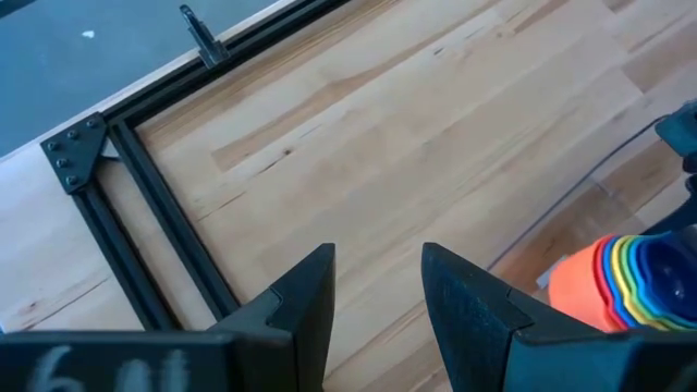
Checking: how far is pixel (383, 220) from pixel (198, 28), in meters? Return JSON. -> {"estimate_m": 0.265}
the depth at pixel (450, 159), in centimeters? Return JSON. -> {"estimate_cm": 36.2}
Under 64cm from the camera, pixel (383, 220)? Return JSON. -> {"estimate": true}
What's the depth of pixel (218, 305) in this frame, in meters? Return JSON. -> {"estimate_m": 0.314}
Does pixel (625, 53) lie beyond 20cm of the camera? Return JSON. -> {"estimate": true}
